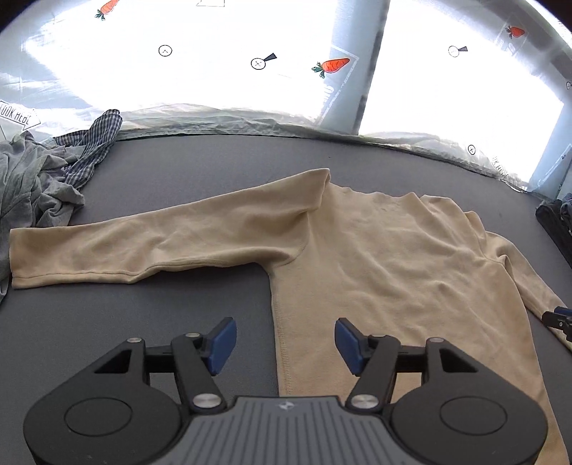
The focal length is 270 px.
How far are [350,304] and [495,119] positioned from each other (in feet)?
2.162

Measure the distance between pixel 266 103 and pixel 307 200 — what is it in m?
0.301

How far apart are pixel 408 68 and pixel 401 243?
375mm

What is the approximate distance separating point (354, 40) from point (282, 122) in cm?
22.9

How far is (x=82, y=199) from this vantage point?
311 mm

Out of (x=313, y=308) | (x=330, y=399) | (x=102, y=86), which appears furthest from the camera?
(x=102, y=86)

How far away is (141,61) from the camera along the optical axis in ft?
1.176

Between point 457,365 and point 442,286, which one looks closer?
point 457,365

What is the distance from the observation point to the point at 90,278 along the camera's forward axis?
246 millimetres

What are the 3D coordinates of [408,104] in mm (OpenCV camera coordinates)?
(260, -336, 454)

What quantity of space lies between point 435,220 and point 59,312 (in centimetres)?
53.1

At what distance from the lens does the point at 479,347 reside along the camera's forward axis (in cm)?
24.1

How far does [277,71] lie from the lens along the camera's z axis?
0.417 m

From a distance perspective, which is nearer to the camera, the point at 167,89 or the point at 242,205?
the point at 242,205

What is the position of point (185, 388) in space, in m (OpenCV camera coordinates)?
(-0.029, 0.036, 0.066)

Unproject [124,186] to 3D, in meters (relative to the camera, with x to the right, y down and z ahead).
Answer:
(-0.262, -0.123, 0.364)

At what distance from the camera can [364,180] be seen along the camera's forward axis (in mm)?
431

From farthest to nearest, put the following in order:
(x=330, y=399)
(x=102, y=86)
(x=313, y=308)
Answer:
(x=102, y=86)
(x=313, y=308)
(x=330, y=399)

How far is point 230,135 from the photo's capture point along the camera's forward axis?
492 millimetres

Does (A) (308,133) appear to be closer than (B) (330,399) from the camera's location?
No

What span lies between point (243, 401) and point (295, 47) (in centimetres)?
53.0

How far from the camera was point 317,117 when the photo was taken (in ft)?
1.656

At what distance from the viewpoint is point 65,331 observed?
207mm
